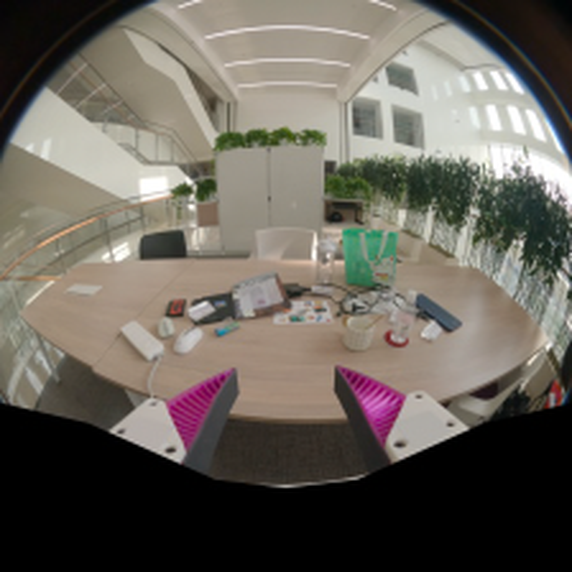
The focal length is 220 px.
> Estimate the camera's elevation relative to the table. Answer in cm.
46.1cm
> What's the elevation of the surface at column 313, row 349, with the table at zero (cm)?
0.0cm
